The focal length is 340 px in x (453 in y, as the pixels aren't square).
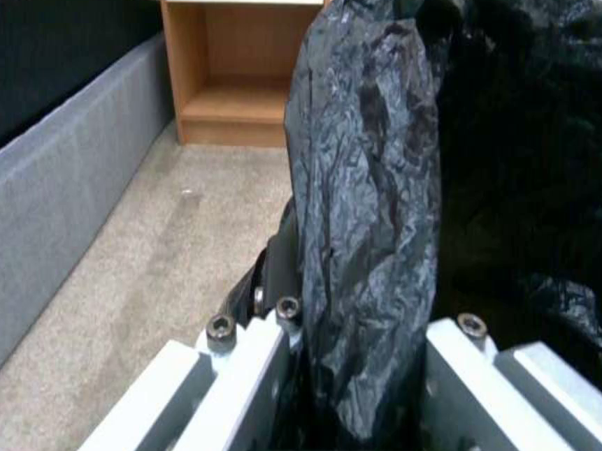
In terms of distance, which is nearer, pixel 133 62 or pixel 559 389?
pixel 559 389

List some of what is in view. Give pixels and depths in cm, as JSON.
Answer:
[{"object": "liner", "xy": [367, 244], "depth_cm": 9.0}]

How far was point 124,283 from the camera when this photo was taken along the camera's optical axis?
1.879 ft

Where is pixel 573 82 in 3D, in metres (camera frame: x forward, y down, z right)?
(0.160, -0.049, 0.125)

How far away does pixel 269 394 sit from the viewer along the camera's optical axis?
3.26 inches

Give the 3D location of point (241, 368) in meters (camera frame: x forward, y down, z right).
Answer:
(0.079, 0.025, -0.014)

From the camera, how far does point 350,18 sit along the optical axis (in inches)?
4.44

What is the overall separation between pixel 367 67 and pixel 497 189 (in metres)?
0.140

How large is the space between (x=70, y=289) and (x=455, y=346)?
0.638 meters

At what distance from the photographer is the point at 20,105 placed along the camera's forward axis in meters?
0.517

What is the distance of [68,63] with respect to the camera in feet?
2.017

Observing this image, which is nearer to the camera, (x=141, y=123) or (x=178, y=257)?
(x=178, y=257)

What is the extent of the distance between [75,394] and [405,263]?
49.8cm

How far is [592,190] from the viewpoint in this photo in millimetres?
187

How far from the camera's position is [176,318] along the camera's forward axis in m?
0.529

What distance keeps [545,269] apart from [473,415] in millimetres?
180

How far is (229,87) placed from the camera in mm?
1055

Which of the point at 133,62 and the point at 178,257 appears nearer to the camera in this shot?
the point at 178,257
